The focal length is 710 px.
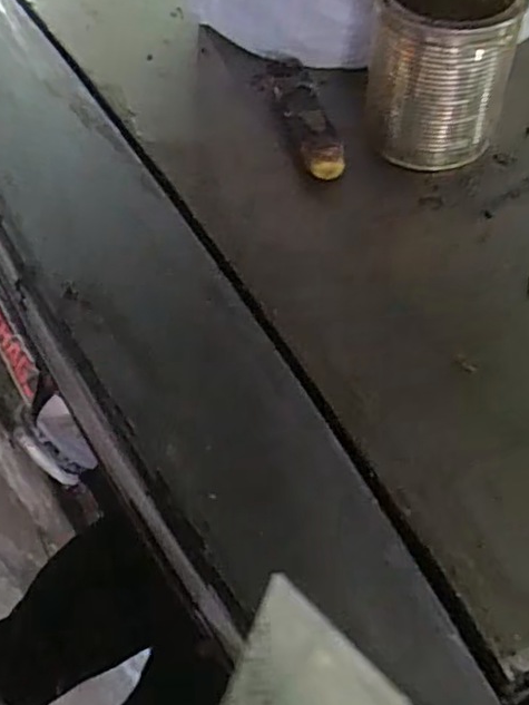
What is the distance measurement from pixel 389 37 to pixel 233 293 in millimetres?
197

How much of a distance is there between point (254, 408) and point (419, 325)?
12.6 cm

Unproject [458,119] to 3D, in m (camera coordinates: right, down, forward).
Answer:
(0.137, -0.164, 0.513)

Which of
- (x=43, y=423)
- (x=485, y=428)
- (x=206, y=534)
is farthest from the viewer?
(x=43, y=423)

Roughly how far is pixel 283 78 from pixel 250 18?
0.067 metres

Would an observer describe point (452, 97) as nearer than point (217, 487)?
No

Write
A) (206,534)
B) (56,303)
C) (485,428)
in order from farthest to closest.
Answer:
1. (56,303)
2. (485,428)
3. (206,534)

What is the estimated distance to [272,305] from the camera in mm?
482

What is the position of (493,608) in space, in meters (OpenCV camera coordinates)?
(0.123, 0.137, 0.373)

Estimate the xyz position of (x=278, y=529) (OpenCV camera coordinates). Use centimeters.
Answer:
(0.8, 10.0, 39.3)

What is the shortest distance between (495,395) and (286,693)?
22.9 centimetres

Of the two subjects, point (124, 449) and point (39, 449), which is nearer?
point (124, 449)

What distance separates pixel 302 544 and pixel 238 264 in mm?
205

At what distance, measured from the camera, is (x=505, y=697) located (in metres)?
0.352

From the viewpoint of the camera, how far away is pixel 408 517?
1.303ft

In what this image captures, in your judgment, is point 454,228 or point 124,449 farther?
point 454,228

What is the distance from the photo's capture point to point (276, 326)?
472 millimetres

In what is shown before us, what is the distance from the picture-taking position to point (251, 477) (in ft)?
1.338

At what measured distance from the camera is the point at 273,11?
0.593m

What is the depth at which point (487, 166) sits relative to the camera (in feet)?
1.787

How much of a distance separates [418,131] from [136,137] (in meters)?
0.225

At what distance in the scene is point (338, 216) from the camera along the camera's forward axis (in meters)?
0.527

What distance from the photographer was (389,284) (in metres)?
0.490
